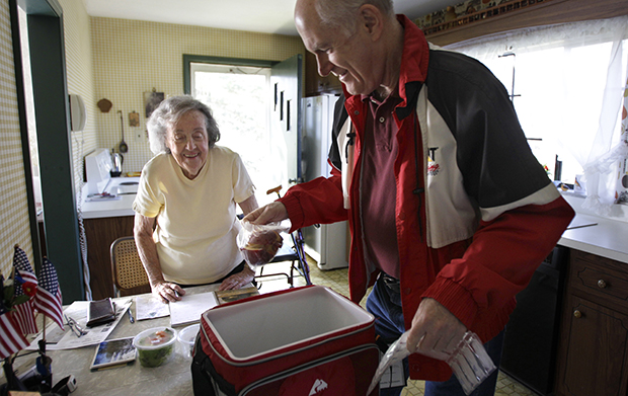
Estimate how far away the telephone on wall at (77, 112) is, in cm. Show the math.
Edge pixels: (77, 94), (79, 131)
True span ≈ 24.6 cm
Span in the image = sqrt((79 - 77)^2 + (131 - 94)^2) = 37 px
Focal length ≈ 390 px
Distance = focal length * true span / span in the image = 390 * 24.6 / 37 = 259.3 cm
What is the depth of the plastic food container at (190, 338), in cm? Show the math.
Edge pixels: (196, 323), (186, 357)
True span ≈ 9.7 cm
Span in the image = sqrt((196 - 186)^2 + (357 - 323)^2) = 35 px
Distance = focal length * true span / span in the image = 390 * 9.7 / 35 = 108.1 cm
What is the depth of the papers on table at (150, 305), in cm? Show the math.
Edge pixels: (135, 306), (169, 307)
True span ≈ 11.5 cm
Span in the image = sqrt((169 - 135)^2 + (307 - 306)^2) = 34 px
Distance = focal length * true span / span in the image = 390 * 11.5 / 34 = 131.9 cm
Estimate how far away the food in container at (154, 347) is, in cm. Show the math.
Edge pixels: (132, 341), (175, 341)
True span ≈ 10.9 cm
Span in the image = 175 - 132 = 43 px
Distance = focal length * true span / span in the image = 390 * 10.9 / 43 = 98.9 cm
